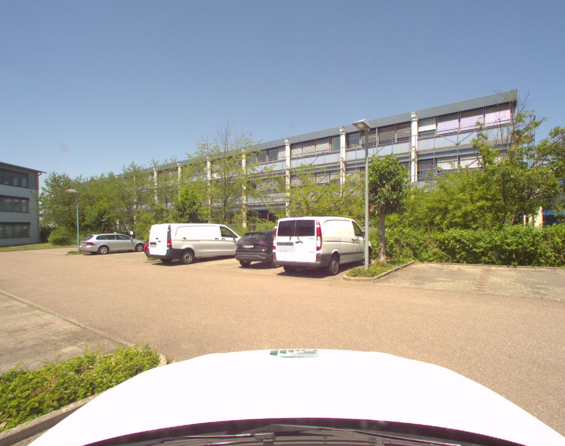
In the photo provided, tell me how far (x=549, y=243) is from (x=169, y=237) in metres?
14.4

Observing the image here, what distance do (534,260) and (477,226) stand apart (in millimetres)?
2094

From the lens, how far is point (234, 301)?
668 cm

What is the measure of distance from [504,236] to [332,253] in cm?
613

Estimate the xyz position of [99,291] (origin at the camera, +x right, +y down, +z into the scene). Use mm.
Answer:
(-4935, 1846, 8184)

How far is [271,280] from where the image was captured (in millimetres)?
8871

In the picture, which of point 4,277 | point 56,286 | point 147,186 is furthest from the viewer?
point 147,186

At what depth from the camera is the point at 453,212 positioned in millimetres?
11804

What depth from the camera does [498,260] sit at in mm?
10606

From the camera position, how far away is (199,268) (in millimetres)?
12354

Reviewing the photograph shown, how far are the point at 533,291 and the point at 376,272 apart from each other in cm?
373

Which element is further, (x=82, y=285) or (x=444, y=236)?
(x=444, y=236)

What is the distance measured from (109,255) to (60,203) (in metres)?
19.4

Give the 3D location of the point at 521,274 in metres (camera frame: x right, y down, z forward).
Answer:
(7.12, 1.52, 8.65)

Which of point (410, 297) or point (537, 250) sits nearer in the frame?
point (410, 297)

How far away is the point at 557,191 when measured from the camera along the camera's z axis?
37.4ft

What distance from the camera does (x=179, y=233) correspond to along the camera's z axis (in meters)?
13.6

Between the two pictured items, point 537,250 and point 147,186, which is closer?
point 537,250

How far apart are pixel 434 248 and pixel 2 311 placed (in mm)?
13304

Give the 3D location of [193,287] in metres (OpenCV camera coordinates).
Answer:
(-2.42, 1.77, 8.21)

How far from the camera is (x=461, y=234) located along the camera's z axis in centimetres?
1129

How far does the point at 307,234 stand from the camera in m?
9.04

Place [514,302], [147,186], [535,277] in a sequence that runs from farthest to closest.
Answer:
[147,186] → [535,277] → [514,302]
